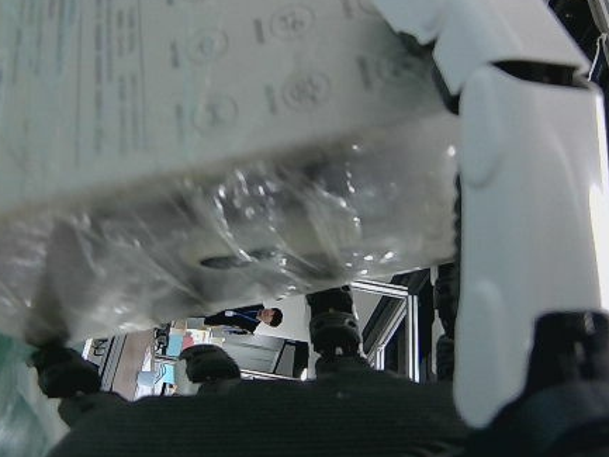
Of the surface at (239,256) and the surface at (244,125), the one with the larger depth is the surface at (239,256).
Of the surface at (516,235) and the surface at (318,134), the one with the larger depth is the surface at (318,134).
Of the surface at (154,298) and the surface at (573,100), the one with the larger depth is the surface at (154,298).
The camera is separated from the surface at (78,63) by 147 millimeters.
